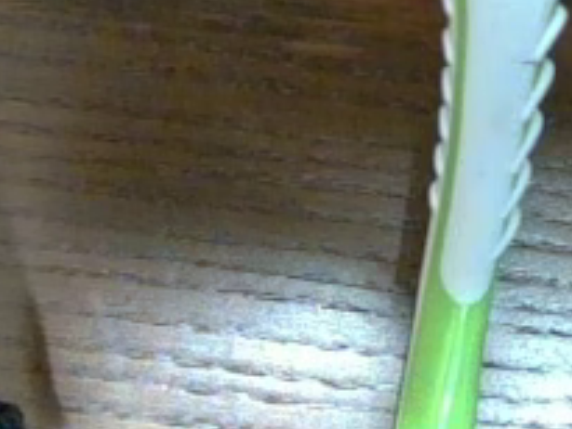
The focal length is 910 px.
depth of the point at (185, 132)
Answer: About 9.0 cm
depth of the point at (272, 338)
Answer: About 10.0 cm
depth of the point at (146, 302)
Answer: About 10.0 cm
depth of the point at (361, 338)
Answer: About 9.9 cm
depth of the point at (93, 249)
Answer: About 9.8 cm
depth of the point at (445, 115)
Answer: About 8.3 cm
